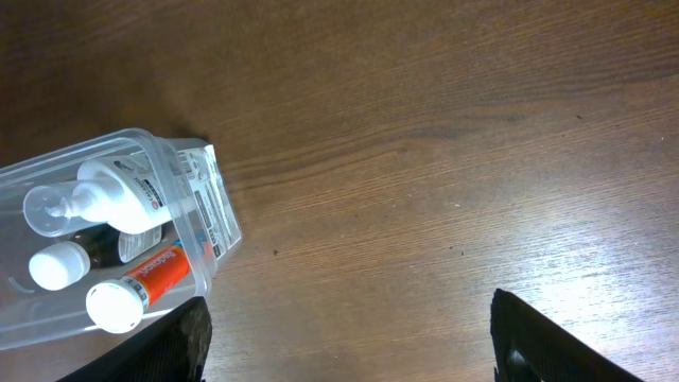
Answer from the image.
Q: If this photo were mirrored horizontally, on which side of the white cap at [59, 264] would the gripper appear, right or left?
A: left
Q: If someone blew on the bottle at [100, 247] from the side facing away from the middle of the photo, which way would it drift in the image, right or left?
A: right
